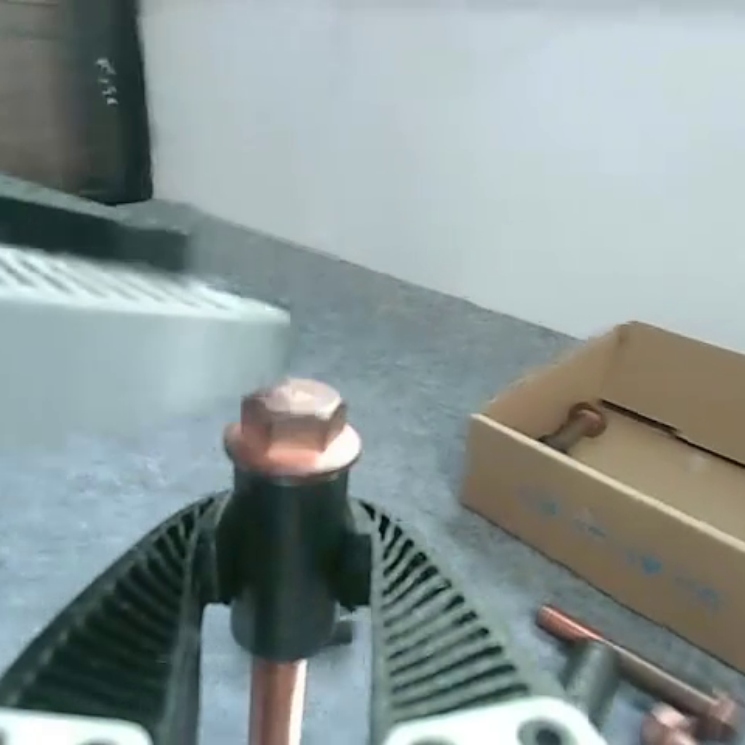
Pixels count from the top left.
estimated width of the copper bolt at (292, 433) (mm) = 19
farther from lens, the copper bolt at (292, 433) or the box at (696, 464) = box
